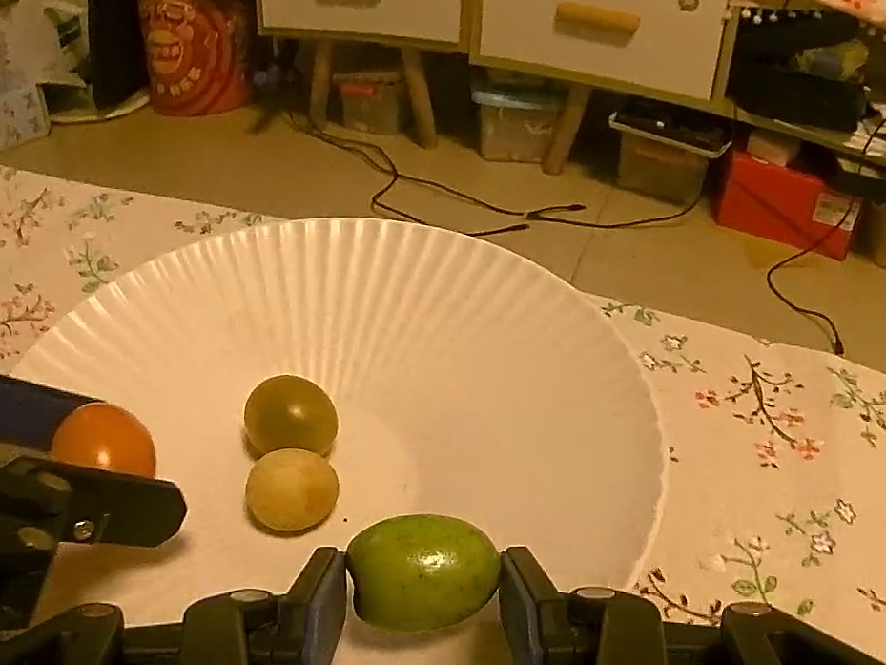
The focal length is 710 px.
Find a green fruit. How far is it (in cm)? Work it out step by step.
Pixel: (424, 584)
Opposite edges: (423, 514), (423, 633)
Apparent span = 633 − 514 = 119 px
True span ≈ 2.1 cm
Depth = focal length × true span ÷ apparent span = 710 × 2.1 ÷ 119 = 12.5 cm
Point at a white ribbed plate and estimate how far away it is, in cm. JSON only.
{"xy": [475, 315], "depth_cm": 20.6}
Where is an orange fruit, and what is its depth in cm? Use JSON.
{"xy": [105, 441], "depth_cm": 14.6}
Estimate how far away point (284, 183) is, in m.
0.89
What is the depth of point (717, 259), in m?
0.79
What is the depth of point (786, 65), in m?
0.67
